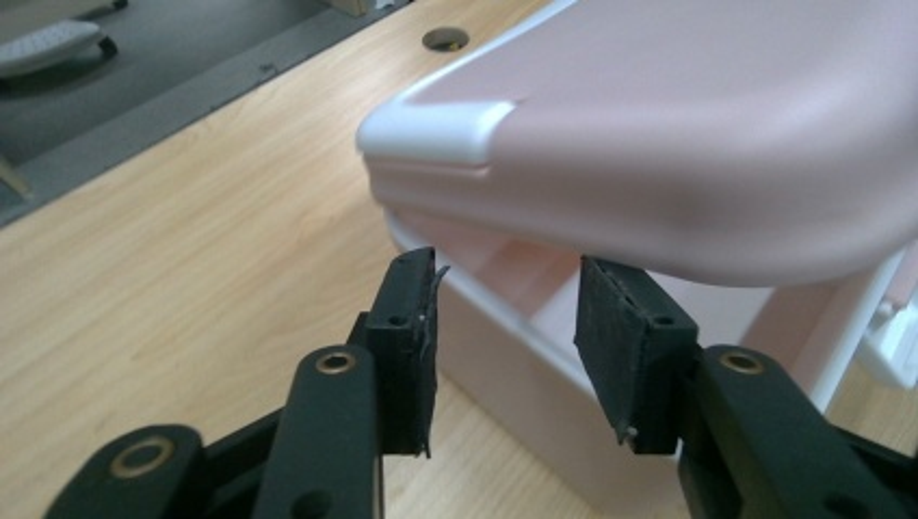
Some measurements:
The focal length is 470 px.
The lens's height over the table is 264 mm.
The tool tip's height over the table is 167 mm.
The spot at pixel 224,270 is 0 mm above the table.
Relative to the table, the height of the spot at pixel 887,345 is 100 mm.
